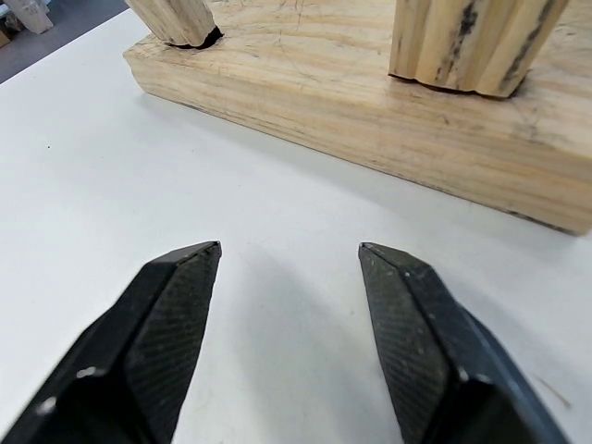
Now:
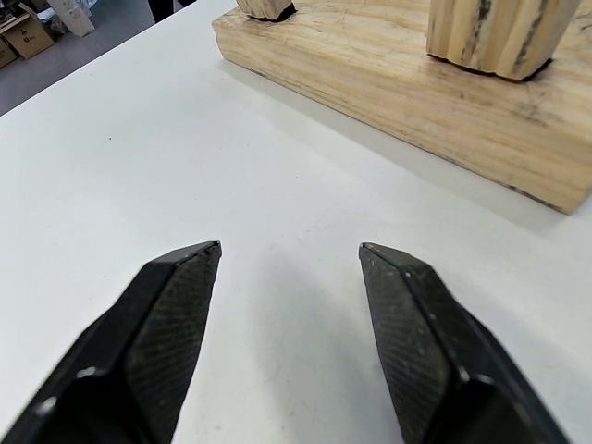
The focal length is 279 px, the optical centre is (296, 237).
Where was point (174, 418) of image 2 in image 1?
on the gripper
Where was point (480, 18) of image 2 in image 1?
moved
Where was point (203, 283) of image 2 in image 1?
on the gripper
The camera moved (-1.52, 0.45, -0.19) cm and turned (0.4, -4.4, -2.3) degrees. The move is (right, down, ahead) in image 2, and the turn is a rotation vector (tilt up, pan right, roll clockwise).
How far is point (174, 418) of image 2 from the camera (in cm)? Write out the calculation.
Same point in image 1: it moves with the camera, so can't triangulate
Depth ~ 6.7 cm
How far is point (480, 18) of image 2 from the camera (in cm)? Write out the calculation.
Same point in image 1: it moved, so can't triangulate
Depth ~ 9.1 cm
